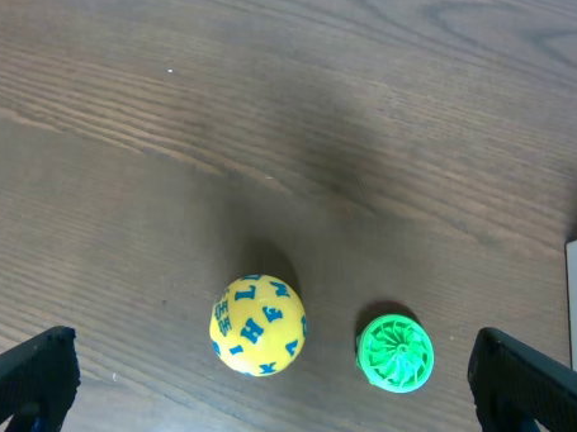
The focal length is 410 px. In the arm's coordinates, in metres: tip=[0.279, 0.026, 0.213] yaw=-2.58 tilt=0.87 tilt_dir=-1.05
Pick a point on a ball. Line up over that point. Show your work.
Ball: at (258, 326)
Going straight down, the gripper lands at: (252, 370)
Error right in the image ≈ 0.002 m
Error up in the image ≈ 0.024 m
Image right, in the arm's axes = (cos(yaw), sin(yaw)) = (cos(-2.58), sin(-2.58)) = (-0.846, -0.533)
Image up, in the arm's axes = (-sin(yaw), cos(yaw)) = (0.533, -0.846)
Move = error right × image right + error up × image up = 0.002 × (-0.846, -0.533) + 0.024 × (0.533, -0.846) = (0.011, -0.021) m
Target = tip + move = (0.279, 0.026) + (0.011, -0.021) = (0.290, 0.005) m
Distance to move = √(0.011² + (-0.021)²) = 0.024 m
Lined up before moving (within 0.02 m)? 0.024 ≥ 0.02, so no
